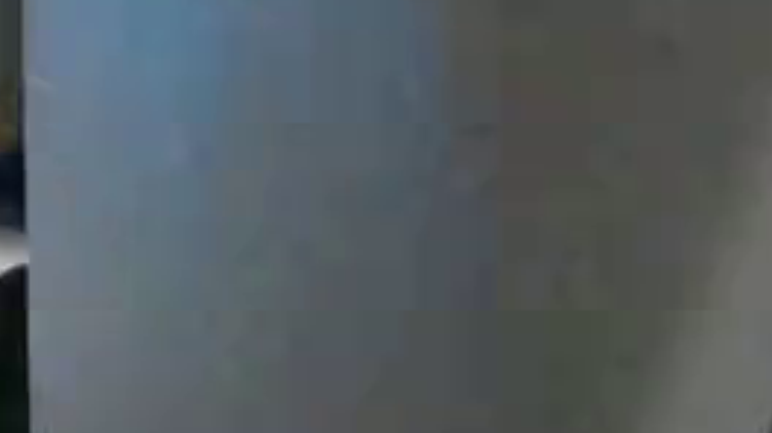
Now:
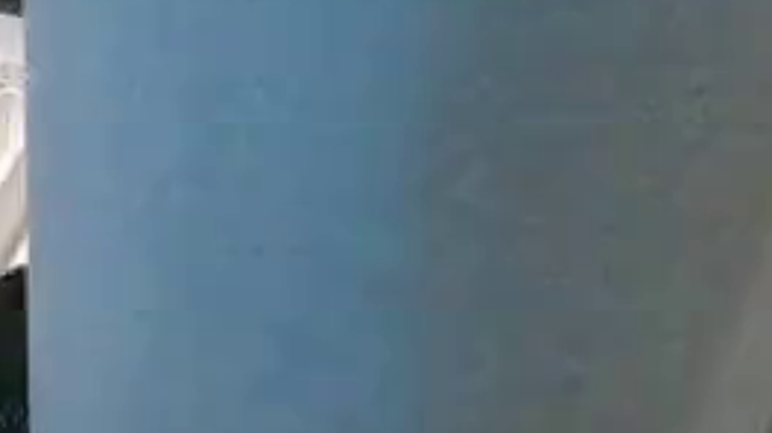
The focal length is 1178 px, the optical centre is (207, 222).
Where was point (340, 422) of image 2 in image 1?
out of view
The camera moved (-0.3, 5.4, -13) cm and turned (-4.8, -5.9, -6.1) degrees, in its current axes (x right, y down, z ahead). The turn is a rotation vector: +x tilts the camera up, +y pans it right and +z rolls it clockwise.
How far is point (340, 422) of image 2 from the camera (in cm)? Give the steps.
Match in image 1: out of view, so can't triangulate
Depth by eye ≈ 5.8 cm
